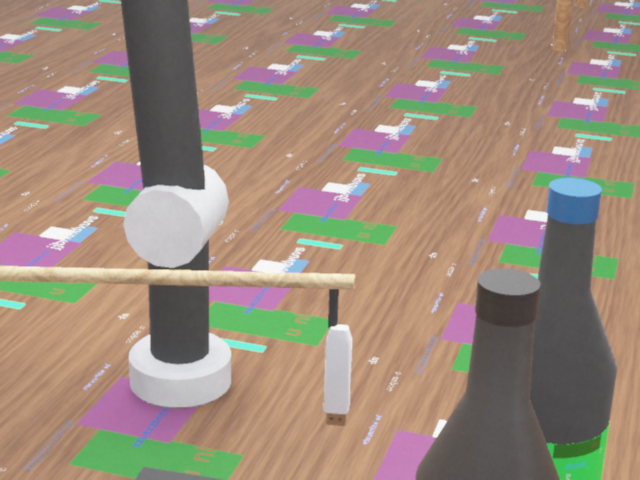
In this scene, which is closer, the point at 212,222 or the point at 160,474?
the point at 160,474

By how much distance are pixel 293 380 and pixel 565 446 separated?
1.301 feet

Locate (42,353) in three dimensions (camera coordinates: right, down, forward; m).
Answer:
(-0.256, 0.105, 1.121)

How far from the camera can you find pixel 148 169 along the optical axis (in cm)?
97.6

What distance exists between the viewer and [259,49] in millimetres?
2152

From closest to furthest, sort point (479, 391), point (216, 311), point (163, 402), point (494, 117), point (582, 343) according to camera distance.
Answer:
point (479, 391), point (582, 343), point (163, 402), point (216, 311), point (494, 117)

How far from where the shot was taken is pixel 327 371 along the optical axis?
19.40 inches

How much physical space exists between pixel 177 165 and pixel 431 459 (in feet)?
1.392

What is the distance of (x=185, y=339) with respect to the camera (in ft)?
3.381

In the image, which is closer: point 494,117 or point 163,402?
point 163,402

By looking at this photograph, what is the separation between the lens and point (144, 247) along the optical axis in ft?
3.240

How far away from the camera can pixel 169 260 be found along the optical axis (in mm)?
988

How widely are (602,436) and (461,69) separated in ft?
4.554

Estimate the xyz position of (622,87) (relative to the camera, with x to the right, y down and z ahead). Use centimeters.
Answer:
(49.7, -25.0, 199.5)

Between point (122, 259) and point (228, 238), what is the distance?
0.128 meters

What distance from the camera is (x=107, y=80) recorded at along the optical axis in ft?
6.383

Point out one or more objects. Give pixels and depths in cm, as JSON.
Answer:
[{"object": "plug", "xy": [337, 375], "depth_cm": 49.3}]

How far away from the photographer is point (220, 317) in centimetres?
119.8
